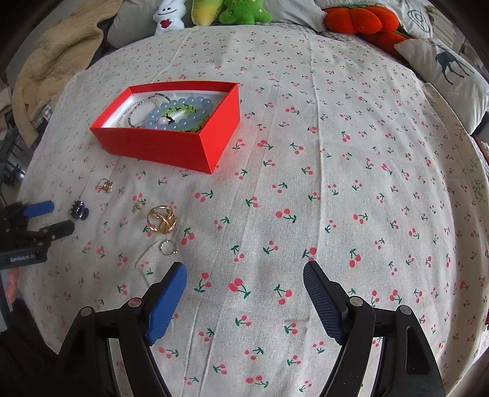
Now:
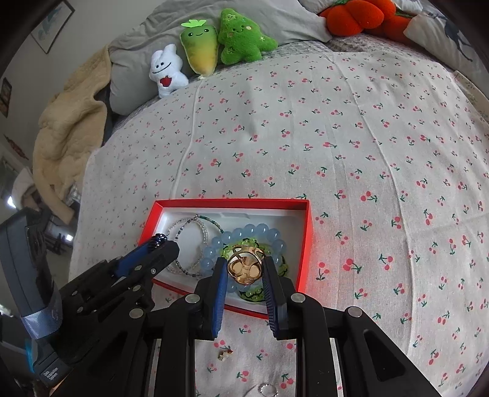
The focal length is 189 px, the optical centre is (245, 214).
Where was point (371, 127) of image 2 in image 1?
[315, 80]
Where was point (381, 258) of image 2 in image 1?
[292, 145]
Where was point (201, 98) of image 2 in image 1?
[189, 39]
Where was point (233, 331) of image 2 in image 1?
[152, 183]
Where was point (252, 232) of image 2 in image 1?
[192, 101]
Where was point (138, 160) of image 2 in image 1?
[119, 76]
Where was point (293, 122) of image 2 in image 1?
[253, 64]
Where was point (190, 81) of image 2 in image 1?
[185, 27]
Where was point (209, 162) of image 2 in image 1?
[177, 76]
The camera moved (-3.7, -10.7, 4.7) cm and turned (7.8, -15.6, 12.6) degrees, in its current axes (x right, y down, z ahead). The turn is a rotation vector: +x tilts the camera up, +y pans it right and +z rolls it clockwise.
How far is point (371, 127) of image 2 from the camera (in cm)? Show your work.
In image 1: (315, 80)
Lens distortion: too large to triangulate
Estimated depth ~ 19.9 cm
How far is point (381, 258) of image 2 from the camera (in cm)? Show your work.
In image 1: (292, 145)
Lens distortion: too large to triangulate
Estimated depth ~ 13.8 cm
